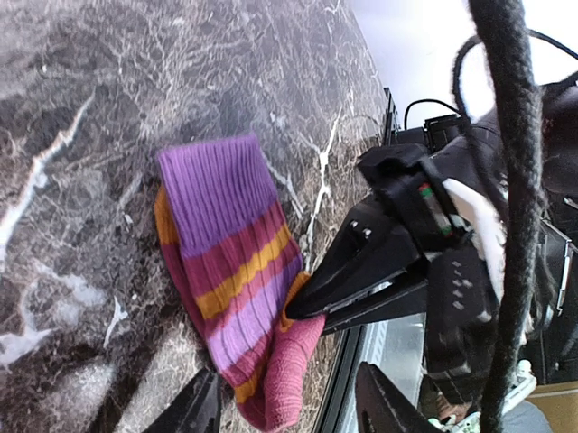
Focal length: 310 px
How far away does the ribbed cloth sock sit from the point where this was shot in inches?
5.4 inches

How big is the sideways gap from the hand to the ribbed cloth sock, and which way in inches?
0.9 inches left

